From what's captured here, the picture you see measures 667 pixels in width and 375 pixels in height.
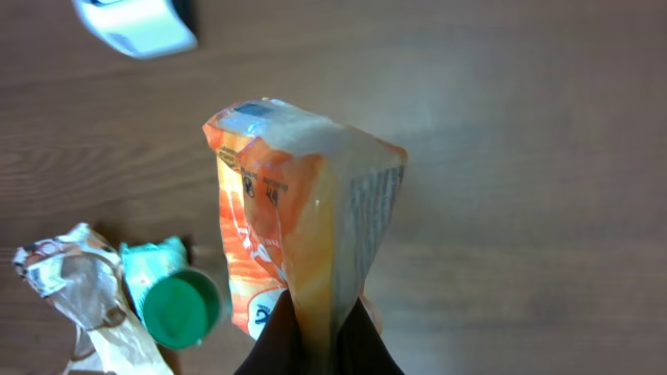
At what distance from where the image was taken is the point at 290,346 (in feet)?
0.207

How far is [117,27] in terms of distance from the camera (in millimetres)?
332

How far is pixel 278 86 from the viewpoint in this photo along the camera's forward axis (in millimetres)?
359

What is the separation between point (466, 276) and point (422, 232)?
59 millimetres

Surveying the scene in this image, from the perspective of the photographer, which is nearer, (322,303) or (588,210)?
(322,303)

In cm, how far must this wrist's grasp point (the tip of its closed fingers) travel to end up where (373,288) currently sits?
26.6

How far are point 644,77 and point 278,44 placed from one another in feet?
1.113

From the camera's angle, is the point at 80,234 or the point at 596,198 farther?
the point at 80,234

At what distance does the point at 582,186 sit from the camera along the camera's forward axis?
0.305 metres

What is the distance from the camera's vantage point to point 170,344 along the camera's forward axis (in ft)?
0.989

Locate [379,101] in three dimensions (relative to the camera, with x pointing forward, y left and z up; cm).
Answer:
(33.9, -5.0, 8.5)

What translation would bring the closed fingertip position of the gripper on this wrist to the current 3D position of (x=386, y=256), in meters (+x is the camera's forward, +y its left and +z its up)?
(0.249, -0.057, -0.037)

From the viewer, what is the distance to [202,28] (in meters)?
0.374

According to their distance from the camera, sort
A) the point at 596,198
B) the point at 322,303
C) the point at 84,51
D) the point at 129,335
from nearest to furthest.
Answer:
the point at 322,303 → the point at 596,198 → the point at 129,335 → the point at 84,51

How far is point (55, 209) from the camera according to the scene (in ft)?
1.392

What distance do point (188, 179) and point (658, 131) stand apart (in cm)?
45.8

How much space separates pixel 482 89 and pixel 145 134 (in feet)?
1.211

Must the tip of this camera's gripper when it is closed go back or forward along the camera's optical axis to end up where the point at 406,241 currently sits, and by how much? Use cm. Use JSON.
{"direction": "forward", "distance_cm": 24.4}

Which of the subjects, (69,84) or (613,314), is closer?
(613,314)

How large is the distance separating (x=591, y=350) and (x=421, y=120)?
10.45 inches

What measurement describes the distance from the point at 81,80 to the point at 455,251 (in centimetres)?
47.4

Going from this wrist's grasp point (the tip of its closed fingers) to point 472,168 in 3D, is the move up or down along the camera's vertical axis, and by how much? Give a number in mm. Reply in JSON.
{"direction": "up", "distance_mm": 52}

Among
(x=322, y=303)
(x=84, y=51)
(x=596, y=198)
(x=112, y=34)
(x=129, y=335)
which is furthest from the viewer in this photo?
(x=84, y=51)

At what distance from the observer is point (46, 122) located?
0.422 metres

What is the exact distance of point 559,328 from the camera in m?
0.314

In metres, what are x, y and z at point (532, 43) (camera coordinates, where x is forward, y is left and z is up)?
(0.309, -0.186, 0.132)

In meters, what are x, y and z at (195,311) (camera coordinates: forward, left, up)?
(0.295, 0.118, -0.110)
